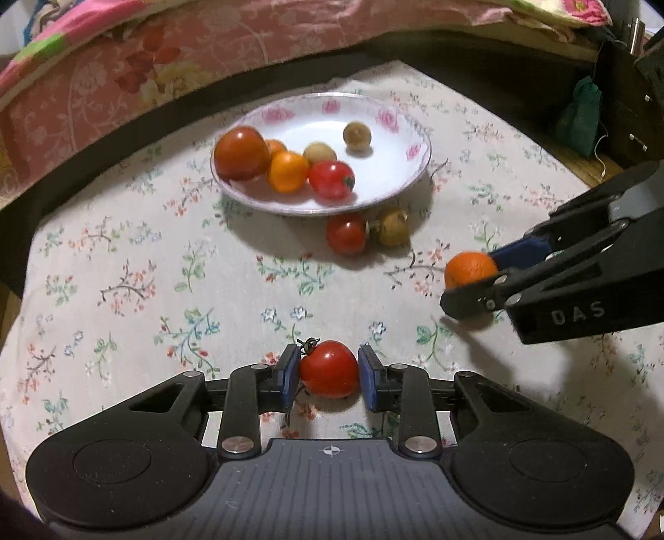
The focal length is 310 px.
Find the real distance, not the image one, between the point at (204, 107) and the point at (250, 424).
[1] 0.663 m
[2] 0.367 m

[2]

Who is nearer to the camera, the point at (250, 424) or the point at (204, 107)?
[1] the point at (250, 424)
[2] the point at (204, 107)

[1]

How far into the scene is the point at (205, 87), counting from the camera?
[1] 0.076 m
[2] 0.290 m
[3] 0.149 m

[2]

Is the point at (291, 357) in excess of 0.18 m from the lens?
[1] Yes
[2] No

[2]

